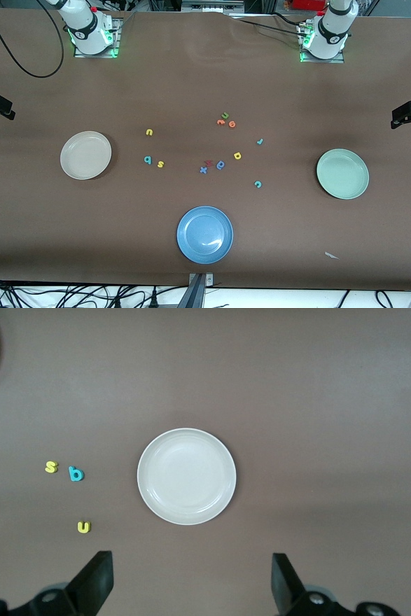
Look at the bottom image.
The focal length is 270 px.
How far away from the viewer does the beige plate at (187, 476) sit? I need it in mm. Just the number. 564
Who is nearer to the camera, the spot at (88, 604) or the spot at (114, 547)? spot at (88, 604)
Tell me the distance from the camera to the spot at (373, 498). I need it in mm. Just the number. 554
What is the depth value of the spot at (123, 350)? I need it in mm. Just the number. 539
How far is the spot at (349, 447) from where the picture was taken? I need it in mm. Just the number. 542
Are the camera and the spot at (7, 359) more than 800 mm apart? No
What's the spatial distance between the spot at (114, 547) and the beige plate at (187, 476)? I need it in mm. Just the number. 230
